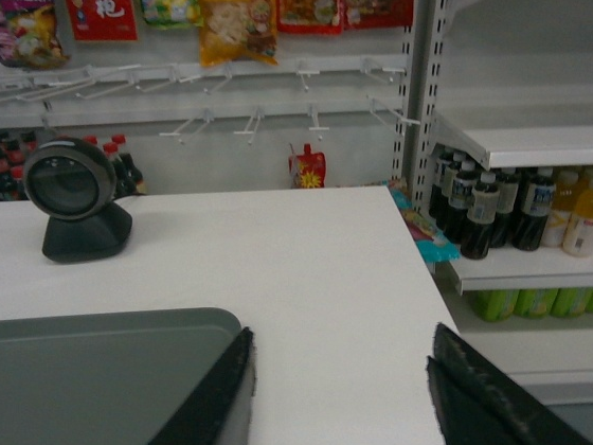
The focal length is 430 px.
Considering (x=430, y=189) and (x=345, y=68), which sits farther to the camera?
(x=430, y=189)

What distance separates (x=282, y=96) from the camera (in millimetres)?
1062

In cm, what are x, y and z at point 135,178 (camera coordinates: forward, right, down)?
(105.3, -39.9, -10.9)

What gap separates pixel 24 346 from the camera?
0.371m

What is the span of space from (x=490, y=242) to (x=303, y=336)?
0.810 metres

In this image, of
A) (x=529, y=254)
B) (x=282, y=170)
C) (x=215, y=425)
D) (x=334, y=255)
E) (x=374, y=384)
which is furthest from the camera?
(x=282, y=170)

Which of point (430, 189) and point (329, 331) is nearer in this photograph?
point (329, 331)

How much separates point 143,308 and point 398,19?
2.786 ft

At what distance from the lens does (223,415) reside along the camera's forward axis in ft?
0.234

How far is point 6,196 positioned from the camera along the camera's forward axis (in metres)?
0.948

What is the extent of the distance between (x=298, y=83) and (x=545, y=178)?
2.034 ft

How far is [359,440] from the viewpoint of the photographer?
0.943ft

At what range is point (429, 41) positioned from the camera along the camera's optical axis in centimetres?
104.1

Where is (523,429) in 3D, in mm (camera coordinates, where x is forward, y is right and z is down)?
(66, 37, 33)

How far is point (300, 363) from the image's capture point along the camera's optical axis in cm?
35.0

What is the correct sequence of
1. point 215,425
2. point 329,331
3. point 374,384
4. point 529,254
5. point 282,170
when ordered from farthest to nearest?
point 282,170
point 529,254
point 329,331
point 374,384
point 215,425

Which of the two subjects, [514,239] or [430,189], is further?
[430,189]

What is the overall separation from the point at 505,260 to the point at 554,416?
1029mm

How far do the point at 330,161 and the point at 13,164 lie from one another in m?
0.778

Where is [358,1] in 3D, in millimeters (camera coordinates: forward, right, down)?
(944, 136, -484)

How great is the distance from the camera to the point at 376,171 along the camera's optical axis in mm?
1181

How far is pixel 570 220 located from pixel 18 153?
1.321 m

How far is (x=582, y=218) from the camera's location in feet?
3.151
